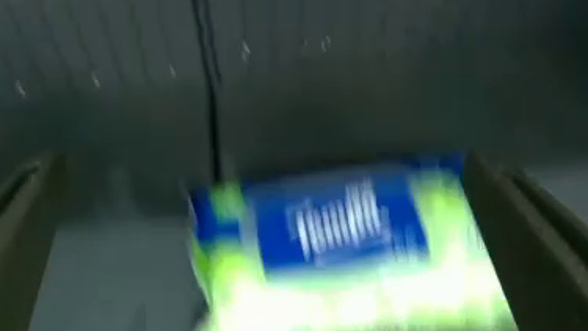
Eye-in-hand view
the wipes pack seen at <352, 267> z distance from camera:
30.2 centimeters
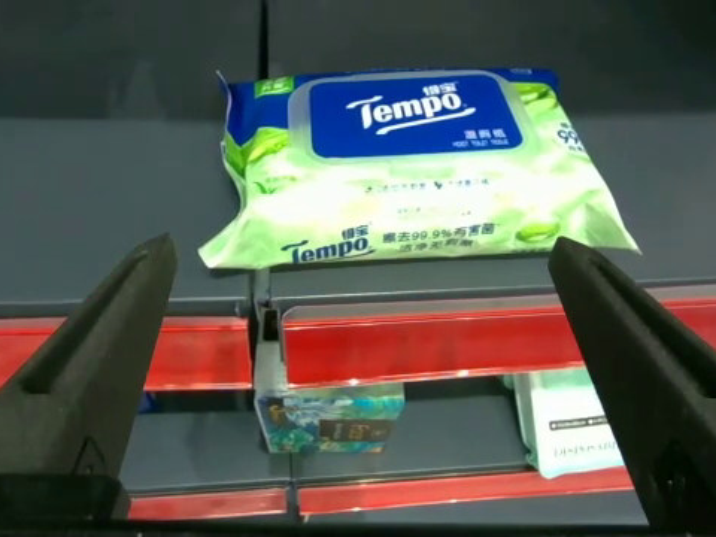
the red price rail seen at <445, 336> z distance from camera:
24.1 centimeters
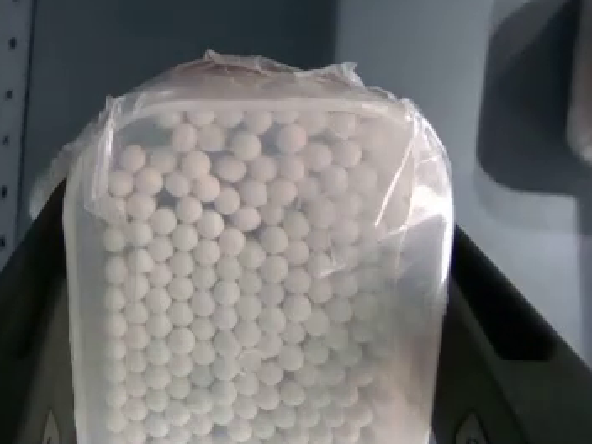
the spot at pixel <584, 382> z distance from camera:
8.9 centimeters
